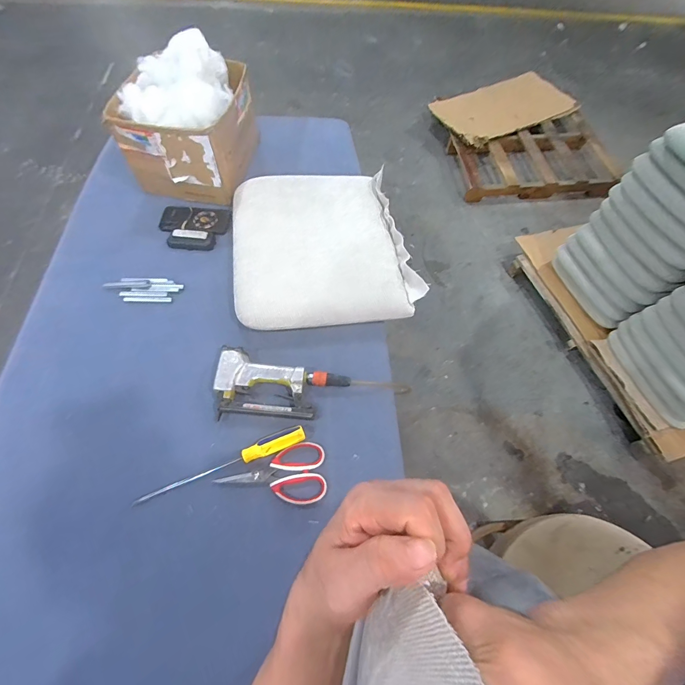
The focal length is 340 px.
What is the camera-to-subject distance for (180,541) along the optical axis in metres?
0.549

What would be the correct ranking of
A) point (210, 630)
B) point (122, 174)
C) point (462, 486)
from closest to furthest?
point (210, 630) < point (122, 174) < point (462, 486)

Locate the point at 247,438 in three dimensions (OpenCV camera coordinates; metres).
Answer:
(-0.174, 0.176, 0.627)

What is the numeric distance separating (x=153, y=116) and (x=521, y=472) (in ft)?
5.182

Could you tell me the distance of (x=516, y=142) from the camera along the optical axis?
2.160 m

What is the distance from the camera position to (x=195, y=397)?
2.154ft

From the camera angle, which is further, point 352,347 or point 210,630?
point 352,347

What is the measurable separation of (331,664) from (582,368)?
1.650 metres

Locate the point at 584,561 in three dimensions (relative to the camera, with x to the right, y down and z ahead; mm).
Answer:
(474, 429, 669)

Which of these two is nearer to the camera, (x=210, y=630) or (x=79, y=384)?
(x=210, y=630)

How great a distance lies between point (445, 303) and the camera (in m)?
1.628

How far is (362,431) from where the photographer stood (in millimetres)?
649

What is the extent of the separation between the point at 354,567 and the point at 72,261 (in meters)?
0.909

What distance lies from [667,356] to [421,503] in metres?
1.511

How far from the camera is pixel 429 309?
1571mm

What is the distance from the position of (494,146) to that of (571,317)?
1.199 metres

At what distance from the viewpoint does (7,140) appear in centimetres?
194.1

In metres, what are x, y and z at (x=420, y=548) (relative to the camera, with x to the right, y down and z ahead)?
(0.045, 0.118, 0.195)

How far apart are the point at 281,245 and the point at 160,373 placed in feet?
1.186

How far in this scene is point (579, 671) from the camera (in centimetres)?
17.3

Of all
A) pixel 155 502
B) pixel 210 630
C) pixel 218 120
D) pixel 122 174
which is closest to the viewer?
pixel 210 630

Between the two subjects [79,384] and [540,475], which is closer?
[79,384]

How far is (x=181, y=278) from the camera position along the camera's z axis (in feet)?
2.552
